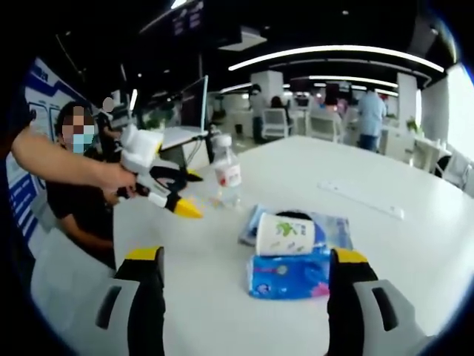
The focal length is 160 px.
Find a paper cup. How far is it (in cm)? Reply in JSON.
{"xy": [282, 236], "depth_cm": 20.2}
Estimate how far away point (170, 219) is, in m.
0.37
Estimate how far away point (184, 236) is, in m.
0.32
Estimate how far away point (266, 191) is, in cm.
45.3
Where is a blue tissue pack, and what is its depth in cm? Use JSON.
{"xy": [278, 277], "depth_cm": 20.4}
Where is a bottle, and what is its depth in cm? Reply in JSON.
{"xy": [226, 163], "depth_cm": 35.1}
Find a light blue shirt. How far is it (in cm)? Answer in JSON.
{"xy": [371, 119], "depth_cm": 166.4}
